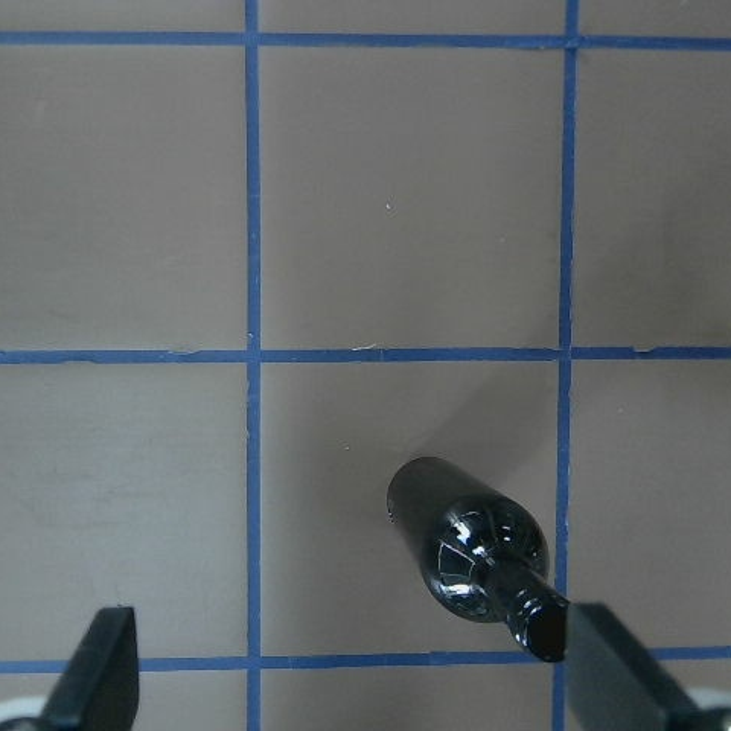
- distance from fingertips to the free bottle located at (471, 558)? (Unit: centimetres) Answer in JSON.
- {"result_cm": 23.3}
